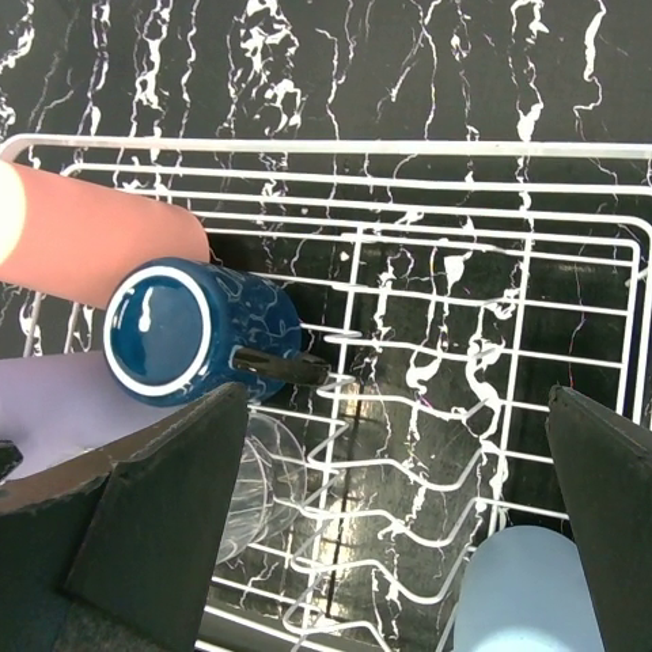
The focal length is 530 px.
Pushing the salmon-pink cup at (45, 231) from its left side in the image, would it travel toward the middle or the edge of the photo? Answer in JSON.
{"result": "the middle"}

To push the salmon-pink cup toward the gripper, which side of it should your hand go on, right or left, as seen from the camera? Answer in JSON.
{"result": "left"}

